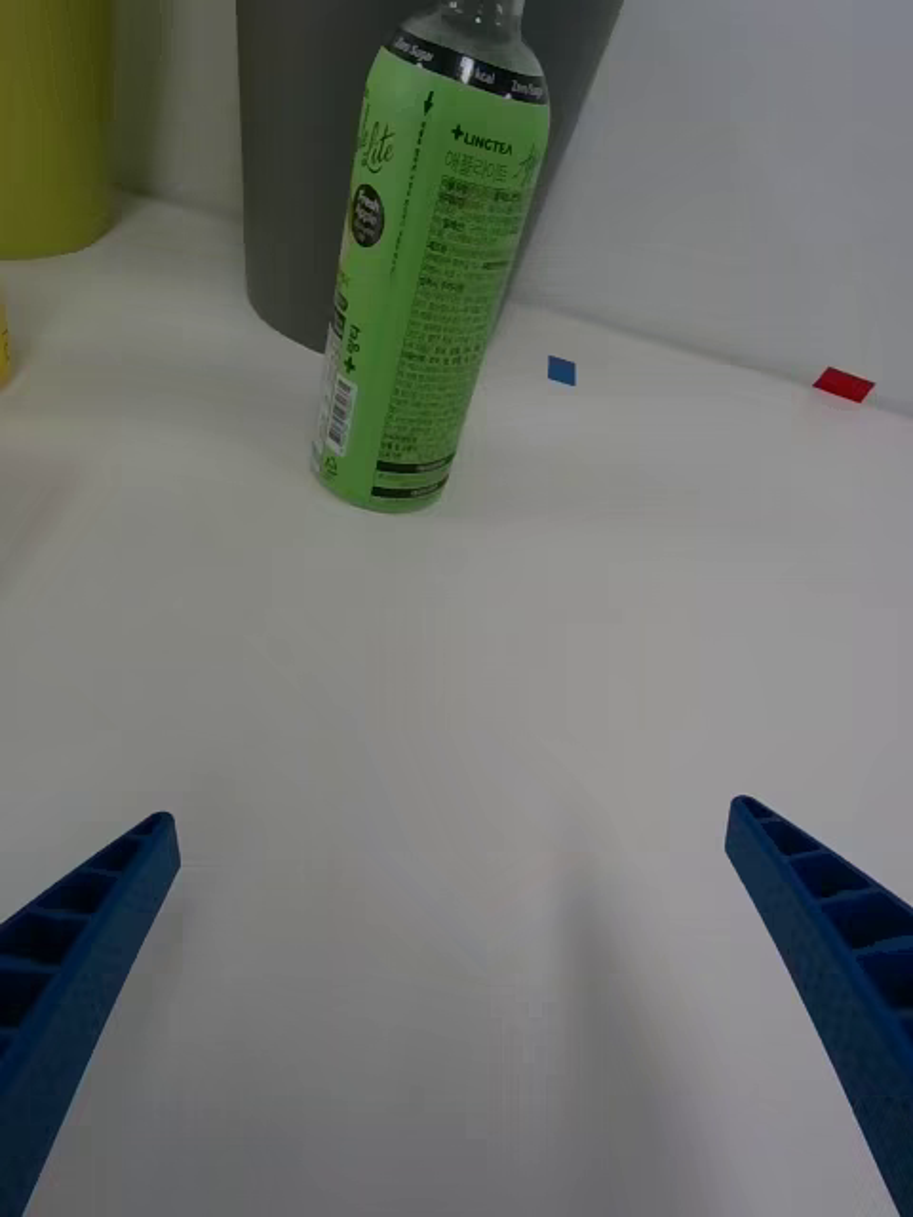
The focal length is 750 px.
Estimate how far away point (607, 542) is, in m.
0.358
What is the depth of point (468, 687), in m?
0.268
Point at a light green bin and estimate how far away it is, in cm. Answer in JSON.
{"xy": [54, 122], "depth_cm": 38.7}
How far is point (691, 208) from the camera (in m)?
0.516
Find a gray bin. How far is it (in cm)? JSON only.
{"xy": [312, 172], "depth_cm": 36.2}
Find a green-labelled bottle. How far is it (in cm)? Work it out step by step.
Pixel: (421, 284)
Edges: (343, 240), (512, 265)
Size in the image = √((512 − 343)² + (265 − 240)²) = 171 px
Physical size ≈ 6.2 cm
Distance = focal length × physical size / size in the image = 750 × 6.2 / 171 = 27.2 cm
